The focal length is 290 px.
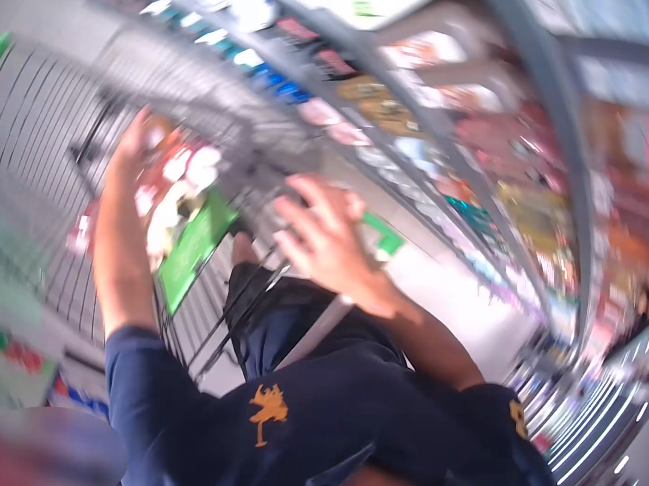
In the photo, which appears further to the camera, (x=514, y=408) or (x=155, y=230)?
(x=155, y=230)

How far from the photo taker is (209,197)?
0.58 m

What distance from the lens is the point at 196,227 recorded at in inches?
22.60

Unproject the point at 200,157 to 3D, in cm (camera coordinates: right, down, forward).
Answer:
(-25.2, -17.6, 52.7)

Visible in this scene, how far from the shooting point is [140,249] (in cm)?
32.1

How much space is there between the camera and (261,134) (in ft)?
3.58

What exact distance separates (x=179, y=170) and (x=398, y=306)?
0.45 meters

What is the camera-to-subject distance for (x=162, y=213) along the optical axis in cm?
55.9

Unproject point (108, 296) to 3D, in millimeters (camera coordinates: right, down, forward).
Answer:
(-236, 62, 244)

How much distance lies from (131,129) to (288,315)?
497mm

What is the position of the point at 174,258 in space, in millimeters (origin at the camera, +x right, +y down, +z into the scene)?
(-341, 38, 584)

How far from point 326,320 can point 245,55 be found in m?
0.76

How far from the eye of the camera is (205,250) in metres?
0.52

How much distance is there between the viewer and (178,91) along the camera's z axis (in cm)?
89.1

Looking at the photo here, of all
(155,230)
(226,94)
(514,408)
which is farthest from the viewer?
(226,94)

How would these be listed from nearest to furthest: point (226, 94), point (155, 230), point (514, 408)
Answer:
1. point (514, 408)
2. point (155, 230)
3. point (226, 94)

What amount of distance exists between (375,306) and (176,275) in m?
0.43

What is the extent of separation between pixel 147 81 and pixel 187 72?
0.539 feet

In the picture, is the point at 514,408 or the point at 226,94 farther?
the point at 226,94

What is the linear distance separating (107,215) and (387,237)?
0.39m

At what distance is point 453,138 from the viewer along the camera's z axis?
0.56m

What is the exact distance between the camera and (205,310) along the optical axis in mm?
709
